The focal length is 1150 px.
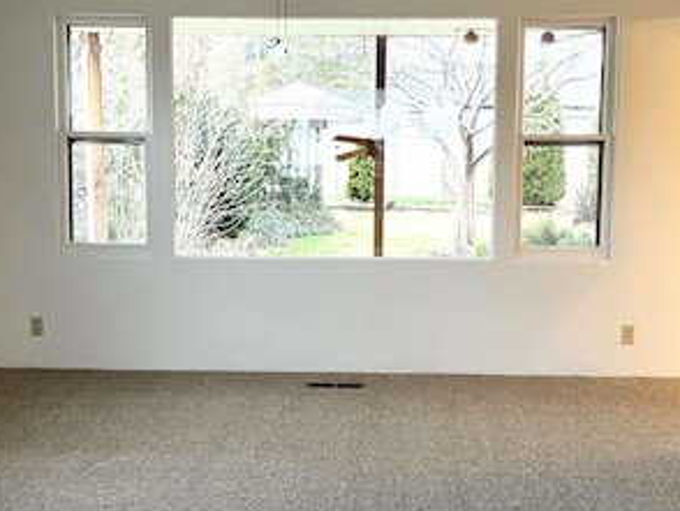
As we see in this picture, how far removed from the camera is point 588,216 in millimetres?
6942

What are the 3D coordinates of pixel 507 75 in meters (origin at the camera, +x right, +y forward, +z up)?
(0.98, 6.81, 1.05)

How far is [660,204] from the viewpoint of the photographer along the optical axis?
6.79 meters

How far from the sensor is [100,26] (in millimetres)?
6892

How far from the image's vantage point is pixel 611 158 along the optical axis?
681cm

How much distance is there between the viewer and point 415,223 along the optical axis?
7.02m

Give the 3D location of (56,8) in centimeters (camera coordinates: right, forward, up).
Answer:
(-165, 673, 144)

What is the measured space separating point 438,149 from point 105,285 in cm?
217

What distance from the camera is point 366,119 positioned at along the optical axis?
7.00 metres

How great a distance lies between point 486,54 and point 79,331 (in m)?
2.96

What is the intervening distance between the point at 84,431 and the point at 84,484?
34.4 inches

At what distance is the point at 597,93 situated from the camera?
6881 millimetres

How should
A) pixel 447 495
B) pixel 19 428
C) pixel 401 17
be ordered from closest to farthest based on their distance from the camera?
1. pixel 447 495
2. pixel 19 428
3. pixel 401 17

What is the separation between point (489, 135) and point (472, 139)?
0.10m

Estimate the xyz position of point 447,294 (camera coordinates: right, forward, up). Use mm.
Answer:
(644, 6923, -238)

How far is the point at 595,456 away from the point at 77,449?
2371mm

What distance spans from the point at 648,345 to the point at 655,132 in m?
1.26

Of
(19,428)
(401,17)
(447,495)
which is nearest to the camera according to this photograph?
(447,495)

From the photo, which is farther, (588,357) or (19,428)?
(588,357)

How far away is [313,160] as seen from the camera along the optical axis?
7033 mm

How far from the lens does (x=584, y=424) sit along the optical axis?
229 inches

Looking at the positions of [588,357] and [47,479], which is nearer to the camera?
[47,479]

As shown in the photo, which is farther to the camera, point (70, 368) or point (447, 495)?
point (70, 368)
